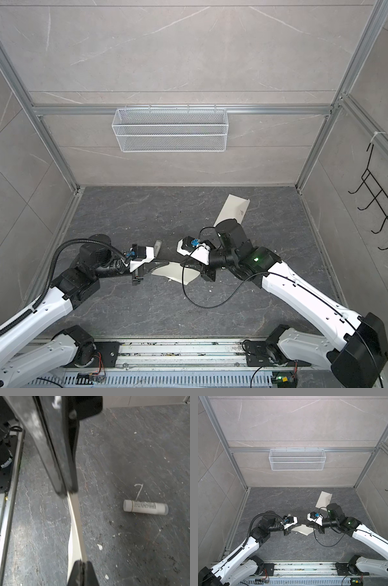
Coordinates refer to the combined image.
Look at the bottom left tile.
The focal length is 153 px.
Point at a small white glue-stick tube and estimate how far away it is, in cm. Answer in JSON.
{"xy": [145, 507], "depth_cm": 34.9}
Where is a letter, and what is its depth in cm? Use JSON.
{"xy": [75, 528], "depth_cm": 9.6}
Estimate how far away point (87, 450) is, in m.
0.475
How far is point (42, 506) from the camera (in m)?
0.370
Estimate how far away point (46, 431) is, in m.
0.091
